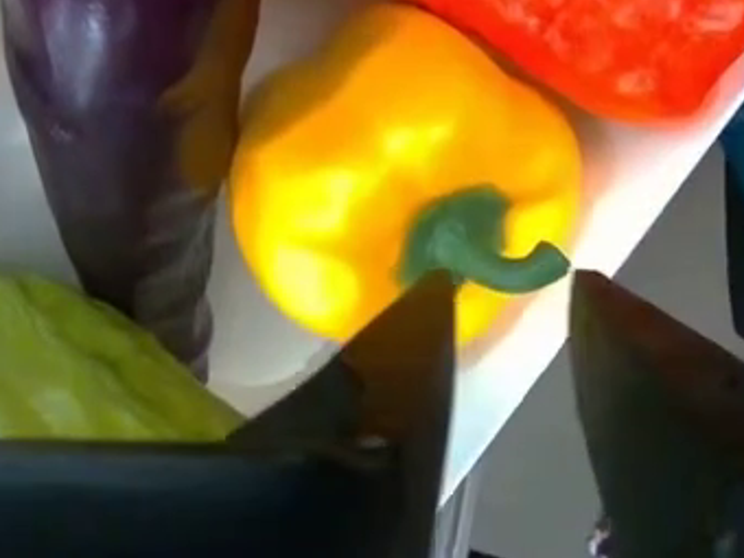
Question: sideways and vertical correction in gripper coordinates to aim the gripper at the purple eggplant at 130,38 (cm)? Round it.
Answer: In gripper coordinates, pointing the fingers straight at the purple eggplant at 130,38 calls for a shift of 6 centimetres left and 4 centimetres up.

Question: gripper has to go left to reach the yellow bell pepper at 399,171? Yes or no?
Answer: yes

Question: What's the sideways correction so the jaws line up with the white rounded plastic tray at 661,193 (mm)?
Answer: It's 42 millimetres right.

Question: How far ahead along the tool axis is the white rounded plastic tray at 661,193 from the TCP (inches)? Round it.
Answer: The white rounded plastic tray at 661,193 is 2 inches ahead.

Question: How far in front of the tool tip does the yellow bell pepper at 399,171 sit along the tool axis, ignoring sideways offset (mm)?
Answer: 31 millimetres from the fingertips.

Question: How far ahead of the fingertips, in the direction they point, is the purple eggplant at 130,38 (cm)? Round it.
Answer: About 2 centimetres along the axis.

